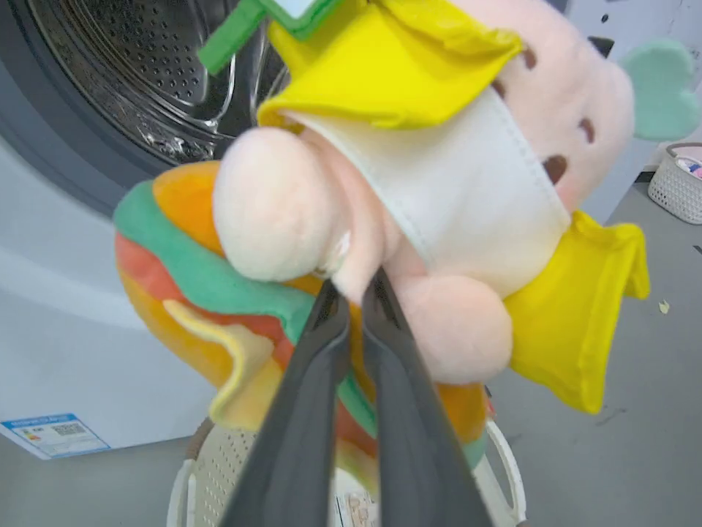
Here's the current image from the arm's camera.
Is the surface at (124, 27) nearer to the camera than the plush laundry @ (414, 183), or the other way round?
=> plush laundry @ (414, 183)
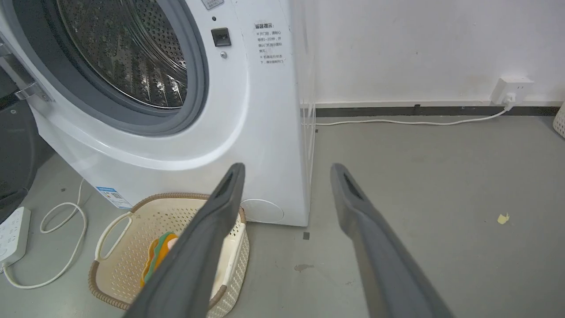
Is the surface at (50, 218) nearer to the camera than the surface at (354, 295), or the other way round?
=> surface at (354, 295)
